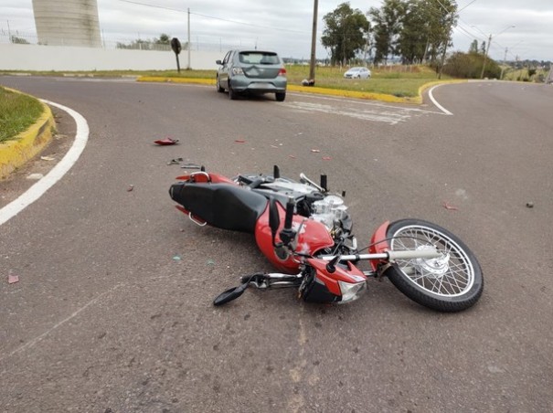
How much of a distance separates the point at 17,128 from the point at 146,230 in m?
3.66

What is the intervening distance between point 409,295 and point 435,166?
3852mm

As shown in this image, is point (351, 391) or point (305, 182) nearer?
point (351, 391)

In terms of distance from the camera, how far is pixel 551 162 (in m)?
6.57

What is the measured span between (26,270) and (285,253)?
1.83m

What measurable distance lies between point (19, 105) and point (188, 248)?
21.2 ft

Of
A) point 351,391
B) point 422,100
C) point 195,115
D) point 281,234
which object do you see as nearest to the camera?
point 351,391

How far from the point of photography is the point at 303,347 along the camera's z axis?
7.70 feet

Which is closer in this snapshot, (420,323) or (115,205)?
(420,323)

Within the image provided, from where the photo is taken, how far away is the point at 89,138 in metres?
7.00

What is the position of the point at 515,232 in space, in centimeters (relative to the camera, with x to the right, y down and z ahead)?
(222, 24, 396)

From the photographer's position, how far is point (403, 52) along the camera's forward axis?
75250 millimetres

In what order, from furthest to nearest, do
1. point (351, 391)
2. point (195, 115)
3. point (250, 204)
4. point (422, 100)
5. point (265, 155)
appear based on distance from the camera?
point (422, 100)
point (195, 115)
point (265, 155)
point (250, 204)
point (351, 391)

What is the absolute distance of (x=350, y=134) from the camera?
803cm

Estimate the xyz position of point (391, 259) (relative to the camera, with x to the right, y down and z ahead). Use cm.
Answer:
(72, 33, 265)

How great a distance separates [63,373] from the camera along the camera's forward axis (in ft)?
6.91

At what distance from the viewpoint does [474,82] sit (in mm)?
39969

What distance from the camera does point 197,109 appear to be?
10.6 m

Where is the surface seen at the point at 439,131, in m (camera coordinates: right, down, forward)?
(3.37, -1.56, 8.80)

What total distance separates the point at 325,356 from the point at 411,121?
8521 millimetres

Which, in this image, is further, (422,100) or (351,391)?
(422,100)

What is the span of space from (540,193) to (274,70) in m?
8.91

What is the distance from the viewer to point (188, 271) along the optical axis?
120 inches
